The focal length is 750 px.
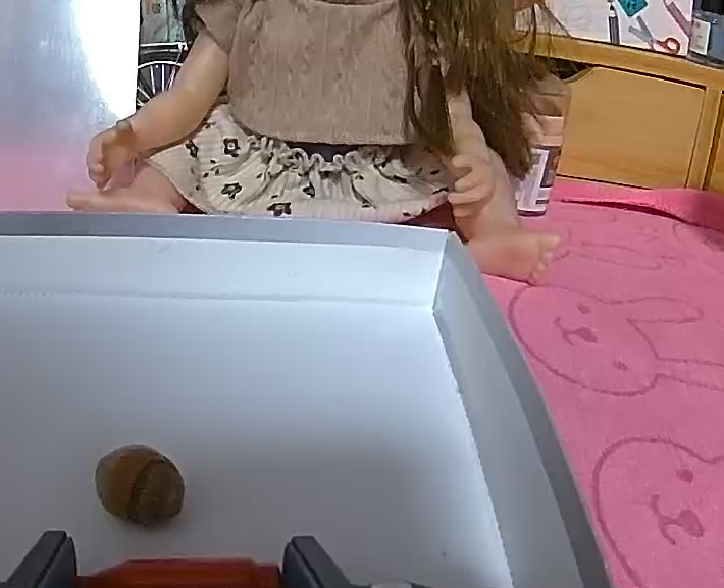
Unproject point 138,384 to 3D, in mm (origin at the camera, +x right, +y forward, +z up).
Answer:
(-68, 224, -28)

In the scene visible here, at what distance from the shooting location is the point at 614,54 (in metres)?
0.413

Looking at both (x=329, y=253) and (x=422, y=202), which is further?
(x=422, y=202)

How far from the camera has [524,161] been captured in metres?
0.364

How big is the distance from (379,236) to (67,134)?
0.170 metres

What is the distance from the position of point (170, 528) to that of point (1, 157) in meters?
0.244

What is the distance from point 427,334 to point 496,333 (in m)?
0.048

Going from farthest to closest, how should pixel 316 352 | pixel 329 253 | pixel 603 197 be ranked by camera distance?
pixel 603 197 → pixel 329 253 → pixel 316 352

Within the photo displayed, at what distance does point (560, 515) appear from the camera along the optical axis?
0.528 feet

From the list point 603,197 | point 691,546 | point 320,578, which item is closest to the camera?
point 320,578

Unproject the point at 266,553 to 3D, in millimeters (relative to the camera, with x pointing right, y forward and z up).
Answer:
(-21, 173, -62)

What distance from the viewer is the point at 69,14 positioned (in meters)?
0.343

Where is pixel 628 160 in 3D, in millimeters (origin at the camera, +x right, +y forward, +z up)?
(164, 438, 81)

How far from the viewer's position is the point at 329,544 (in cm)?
17.9

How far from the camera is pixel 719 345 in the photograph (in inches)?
11.93

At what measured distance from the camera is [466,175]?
1.050 ft

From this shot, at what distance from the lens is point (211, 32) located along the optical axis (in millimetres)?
343

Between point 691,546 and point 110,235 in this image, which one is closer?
point 691,546

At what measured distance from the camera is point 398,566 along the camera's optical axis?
175 mm

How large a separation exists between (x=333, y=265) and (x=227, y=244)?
0.129 feet

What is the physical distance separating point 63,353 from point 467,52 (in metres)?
0.221

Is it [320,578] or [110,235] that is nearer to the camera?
[320,578]

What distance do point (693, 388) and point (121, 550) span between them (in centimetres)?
21.4
